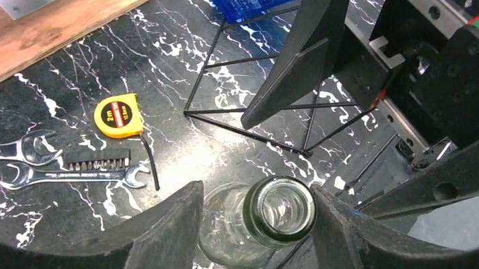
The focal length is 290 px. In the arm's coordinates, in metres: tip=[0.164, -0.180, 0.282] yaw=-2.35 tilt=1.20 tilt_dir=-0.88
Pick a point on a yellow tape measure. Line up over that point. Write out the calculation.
Yellow tape measure: pixel (117, 113)
Going straight down, the gripper lands at: (254, 187)
Gap right in the picture ~ -0.129 m
Gap up in the picture ~ 0.139 m
Picture right, in the arm's axes = (cos(yaw), sin(yaw)) = (cos(-2.35), sin(-2.35)) = (-0.703, -0.711)
Picture up, in the arm's axes = (-sin(yaw), cos(yaw)) = (0.711, -0.703)
Move = gap right * picture right + gap up * picture up = -0.129 * (-0.703, -0.711) + 0.139 * (0.711, -0.703) = (0.190, -0.006) m
Goal = tip + move = (0.164, -0.180) + (0.190, -0.006) = (0.354, -0.186) m
Distance to move = sqrt(0.190**2 + (-0.006)**2) = 0.190 m
Lined up already (within 0.02 m)? 0.190 >= 0.02, so no
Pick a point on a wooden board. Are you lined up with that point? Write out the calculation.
Wooden board: pixel (19, 41)
Going straight down, the gripper lands at: (254, 187)
Gap right in the picture ~ -0.268 m
Gap up in the picture ~ 0.234 m
Picture right, in the arm's axes = (cos(yaw), sin(yaw)) = (cos(-2.35), sin(-2.35)) = (-0.703, -0.711)
Picture up, in the arm's axes = (-sin(yaw), cos(yaw)) = (0.711, -0.703)
Move = gap right * picture right + gap up * picture up = -0.268 * (-0.703, -0.711) + 0.234 * (0.711, -0.703) = (0.355, 0.026) m
Goal = tip + move = (0.164, -0.180) + (0.355, 0.026) = (0.519, -0.154) m
Distance to move = sqrt(0.355**2 + 0.026**2) = 0.356 m
Lined up (within 0.02 m)? 0.356 >= 0.02, so no
